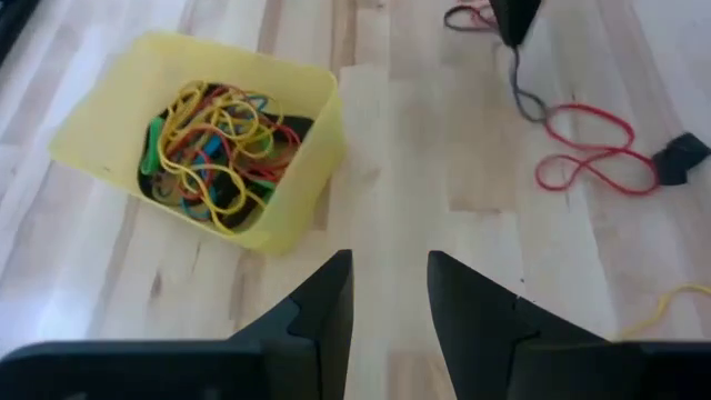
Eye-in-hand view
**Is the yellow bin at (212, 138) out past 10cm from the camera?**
Yep

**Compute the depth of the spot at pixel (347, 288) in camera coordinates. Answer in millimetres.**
84mm

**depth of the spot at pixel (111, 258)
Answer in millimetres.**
281mm

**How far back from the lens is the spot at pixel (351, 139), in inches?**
11.4in

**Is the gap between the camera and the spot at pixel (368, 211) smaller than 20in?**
Yep

